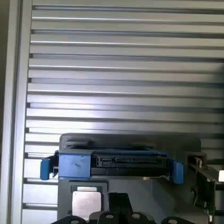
Find the distance between the disk at (x=112, y=164) and the camera. Give it in cm. Leave out the unit. 17
Find the distance between point (x=219, y=96) and the camera. Give it in cm. Leave out the unit. 34
Find the distance between point (x=143, y=45) and the camera. Give it in cm. Leave out the unit. 34
Find the distance between point (x=223, y=9) and the camera. Give it in cm. Leave out the unit. 35
